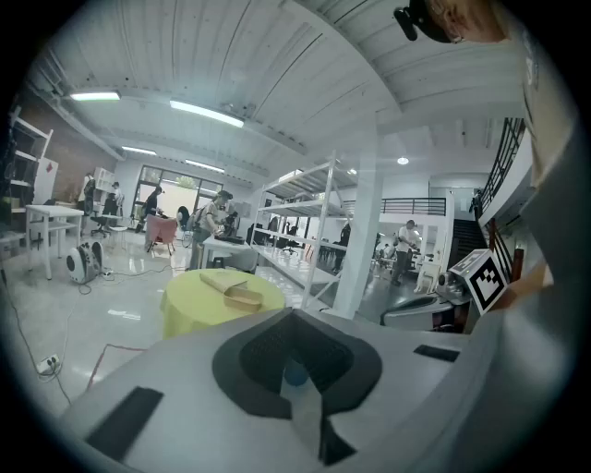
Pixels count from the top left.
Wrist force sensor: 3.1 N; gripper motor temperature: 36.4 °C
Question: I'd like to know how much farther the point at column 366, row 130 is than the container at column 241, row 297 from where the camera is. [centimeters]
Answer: 86.4 cm

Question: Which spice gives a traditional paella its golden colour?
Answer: Saffron

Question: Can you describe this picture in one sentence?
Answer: A fisheye view of a bright, white-walled workshop with people standing at tables, metal shelving, and a round table with a yellow cover, seen from above a gripper.

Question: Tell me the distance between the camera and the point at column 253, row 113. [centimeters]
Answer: 181.1 cm

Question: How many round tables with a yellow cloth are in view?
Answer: One

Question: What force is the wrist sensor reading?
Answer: The wrist force sensor reads 3.1 N.

